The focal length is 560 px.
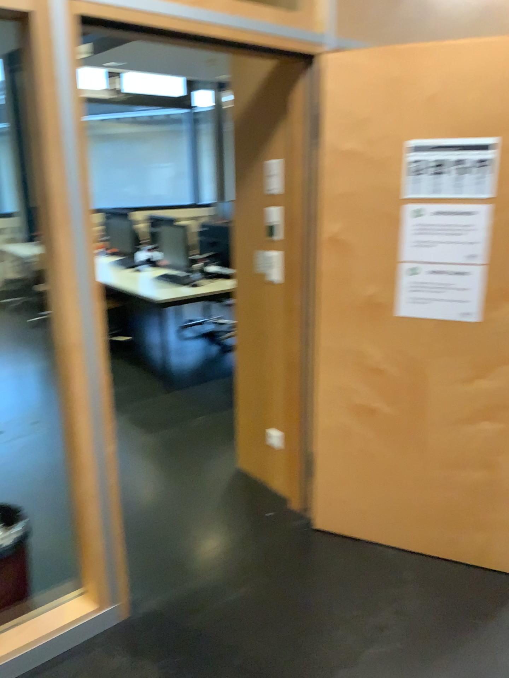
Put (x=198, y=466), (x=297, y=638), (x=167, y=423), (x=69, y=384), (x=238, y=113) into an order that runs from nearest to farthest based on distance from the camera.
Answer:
(x=69, y=384), (x=297, y=638), (x=238, y=113), (x=198, y=466), (x=167, y=423)

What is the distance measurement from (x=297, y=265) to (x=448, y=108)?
0.81m

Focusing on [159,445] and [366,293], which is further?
[159,445]

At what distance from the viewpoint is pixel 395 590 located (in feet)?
7.27

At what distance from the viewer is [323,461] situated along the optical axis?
249cm

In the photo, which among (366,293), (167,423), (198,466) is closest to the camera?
(366,293)

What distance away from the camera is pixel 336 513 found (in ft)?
8.34

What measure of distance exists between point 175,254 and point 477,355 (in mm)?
2896

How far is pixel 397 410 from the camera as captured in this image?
231cm

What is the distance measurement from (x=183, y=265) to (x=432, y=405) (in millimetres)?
2784

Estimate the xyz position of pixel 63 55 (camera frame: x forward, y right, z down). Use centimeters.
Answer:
(159, -53, -78)

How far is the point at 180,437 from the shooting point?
3539 mm

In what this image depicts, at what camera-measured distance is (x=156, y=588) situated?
7.34 feet

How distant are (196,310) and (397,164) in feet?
9.05

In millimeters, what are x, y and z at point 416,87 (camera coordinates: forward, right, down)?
(1977, 570, -856)

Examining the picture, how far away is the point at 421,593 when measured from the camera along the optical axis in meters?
2.20

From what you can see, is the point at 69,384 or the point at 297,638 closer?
the point at 69,384

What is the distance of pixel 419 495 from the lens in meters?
2.37

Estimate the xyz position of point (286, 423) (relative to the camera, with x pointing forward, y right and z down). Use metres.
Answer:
(2.67, 0.16, 0.44)

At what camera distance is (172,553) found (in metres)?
2.44

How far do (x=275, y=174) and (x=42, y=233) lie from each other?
3.66ft

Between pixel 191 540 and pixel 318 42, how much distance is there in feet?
6.97

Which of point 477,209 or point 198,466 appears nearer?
point 477,209
